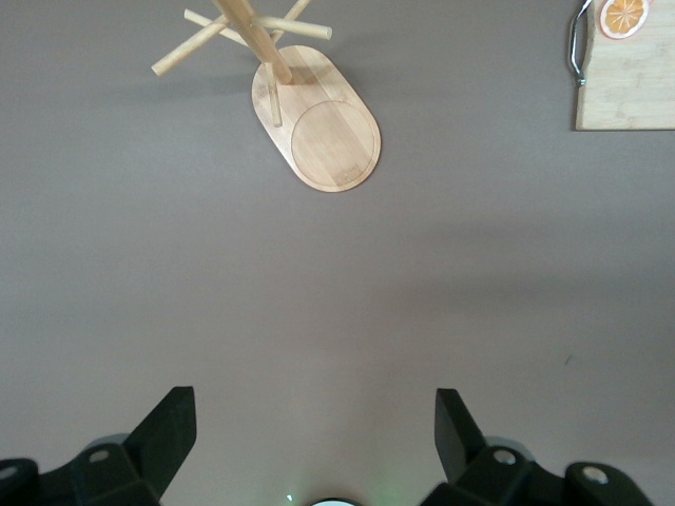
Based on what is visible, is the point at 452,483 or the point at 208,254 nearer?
the point at 452,483

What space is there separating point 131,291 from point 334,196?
1.179 ft

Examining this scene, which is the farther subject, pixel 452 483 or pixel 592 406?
pixel 592 406

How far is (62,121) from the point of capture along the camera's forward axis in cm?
60.6

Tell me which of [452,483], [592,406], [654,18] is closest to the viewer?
[452,483]

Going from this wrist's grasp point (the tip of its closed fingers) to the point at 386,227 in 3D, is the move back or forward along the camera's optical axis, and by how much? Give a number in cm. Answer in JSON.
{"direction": "forward", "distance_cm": 45.2}

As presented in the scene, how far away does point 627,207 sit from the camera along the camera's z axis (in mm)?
598

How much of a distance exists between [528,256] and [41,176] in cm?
75.4

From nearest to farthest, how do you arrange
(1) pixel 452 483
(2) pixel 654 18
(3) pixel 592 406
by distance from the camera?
(1) pixel 452 483
(2) pixel 654 18
(3) pixel 592 406

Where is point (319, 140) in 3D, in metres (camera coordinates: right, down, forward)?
(-0.031, -0.168, 0.588)

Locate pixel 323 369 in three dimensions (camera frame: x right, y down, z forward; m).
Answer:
(-0.028, 0.182, 0.663)

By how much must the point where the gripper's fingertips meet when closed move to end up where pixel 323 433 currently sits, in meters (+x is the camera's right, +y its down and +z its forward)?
(-0.019, 0.234, 0.520)

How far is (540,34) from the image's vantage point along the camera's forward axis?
56.0 centimetres

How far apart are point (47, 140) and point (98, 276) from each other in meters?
0.218

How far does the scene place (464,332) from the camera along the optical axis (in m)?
0.642

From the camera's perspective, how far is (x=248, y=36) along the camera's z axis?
38.5cm

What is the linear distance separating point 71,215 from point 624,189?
838mm

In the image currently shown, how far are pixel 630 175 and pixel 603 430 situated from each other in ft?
1.345

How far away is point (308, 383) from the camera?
2.192 ft

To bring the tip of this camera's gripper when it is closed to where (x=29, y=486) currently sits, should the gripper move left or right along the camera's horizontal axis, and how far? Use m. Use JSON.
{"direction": "left", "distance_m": 0.064}

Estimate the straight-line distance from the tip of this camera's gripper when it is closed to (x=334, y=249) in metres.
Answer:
0.468

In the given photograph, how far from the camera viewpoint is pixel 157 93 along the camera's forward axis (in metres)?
0.594

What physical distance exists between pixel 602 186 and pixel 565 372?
0.295 metres

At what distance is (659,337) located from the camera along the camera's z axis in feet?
2.072

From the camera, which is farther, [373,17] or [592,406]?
[592,406]

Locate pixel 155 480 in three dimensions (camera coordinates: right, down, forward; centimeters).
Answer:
(-5.7, 6.8, 12.4)

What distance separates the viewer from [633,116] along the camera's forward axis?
0.560m
